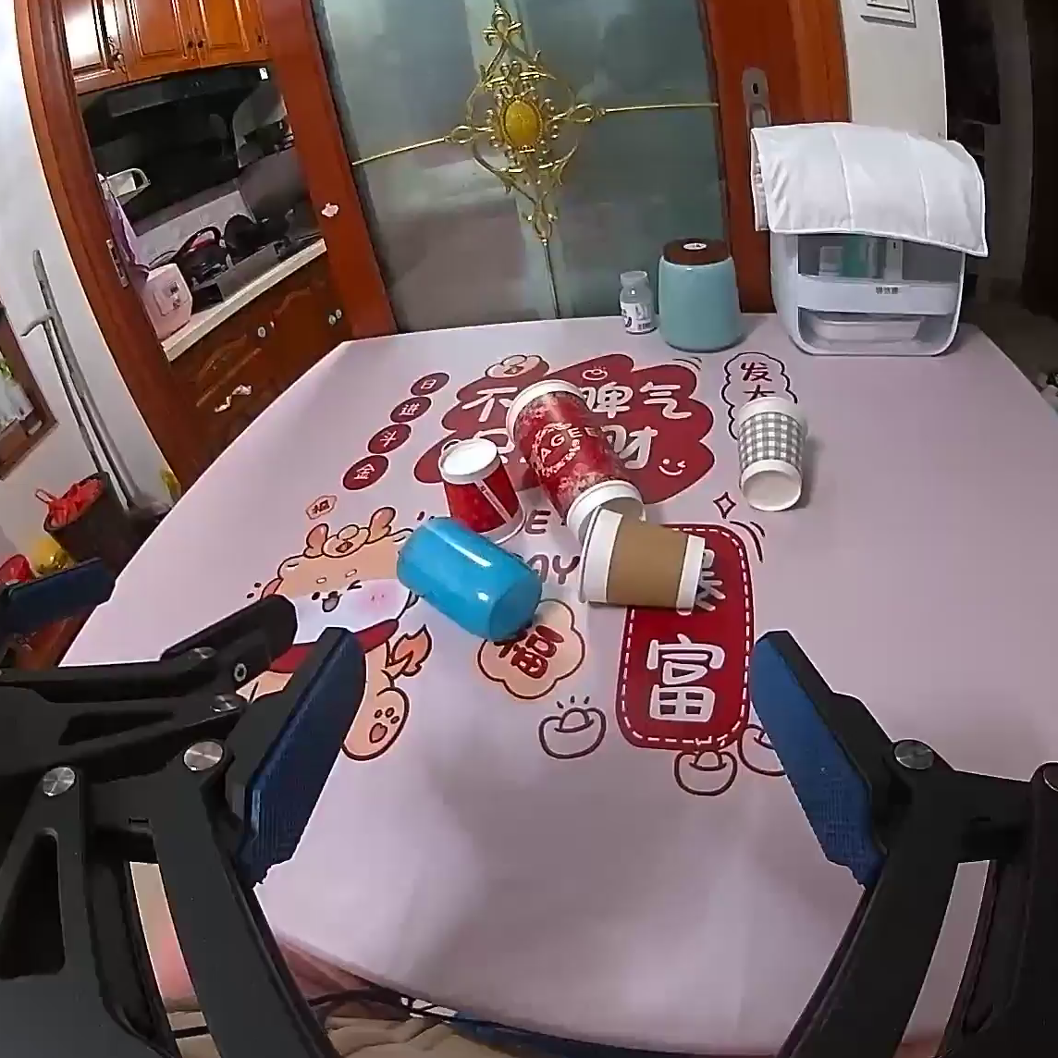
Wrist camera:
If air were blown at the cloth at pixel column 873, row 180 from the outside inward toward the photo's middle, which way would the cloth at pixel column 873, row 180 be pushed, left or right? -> left
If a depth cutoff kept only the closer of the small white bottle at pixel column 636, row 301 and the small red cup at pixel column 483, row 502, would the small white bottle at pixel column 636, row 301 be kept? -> no
